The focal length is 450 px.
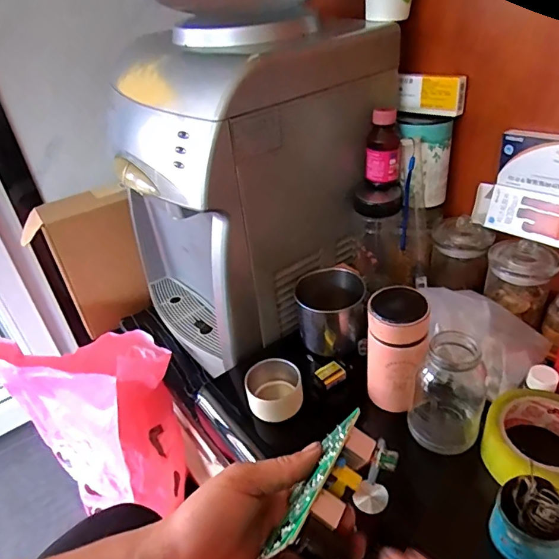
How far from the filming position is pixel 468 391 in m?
0.440

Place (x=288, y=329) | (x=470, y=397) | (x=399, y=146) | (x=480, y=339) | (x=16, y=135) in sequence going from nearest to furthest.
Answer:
(x=470, y=397) → (x=480, y=339) → (x=399, y=146) → (x=288, y=329) → (x=16, y=135)

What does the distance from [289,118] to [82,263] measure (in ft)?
1.805

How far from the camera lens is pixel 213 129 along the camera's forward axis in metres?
0.463

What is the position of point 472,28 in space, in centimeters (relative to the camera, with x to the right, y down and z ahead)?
(22.8, -29.6, 53.7)

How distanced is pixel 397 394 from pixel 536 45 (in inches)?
16.04

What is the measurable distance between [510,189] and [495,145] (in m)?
0.066

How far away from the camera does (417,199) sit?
1.976 ft

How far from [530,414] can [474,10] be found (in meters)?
0.460

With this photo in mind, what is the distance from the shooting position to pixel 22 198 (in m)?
0.868

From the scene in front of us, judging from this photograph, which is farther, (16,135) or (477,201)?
(16,135)

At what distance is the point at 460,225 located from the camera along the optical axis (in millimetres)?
603

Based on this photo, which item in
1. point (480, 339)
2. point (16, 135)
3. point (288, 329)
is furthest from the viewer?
point (16, 135)

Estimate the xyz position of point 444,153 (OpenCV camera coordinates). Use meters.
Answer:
(0.213, -0.163, 0.588)

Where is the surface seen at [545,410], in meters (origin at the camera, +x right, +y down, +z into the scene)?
(0.281, 0.139, 0.482)

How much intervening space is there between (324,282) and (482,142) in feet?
0.886

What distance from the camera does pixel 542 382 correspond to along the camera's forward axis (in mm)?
489

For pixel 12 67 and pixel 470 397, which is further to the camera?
pixel 12 67

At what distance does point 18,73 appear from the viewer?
78.9 cm

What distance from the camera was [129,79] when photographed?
1.891 feet

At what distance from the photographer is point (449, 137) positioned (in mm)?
580

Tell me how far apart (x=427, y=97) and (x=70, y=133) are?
25.37 inches
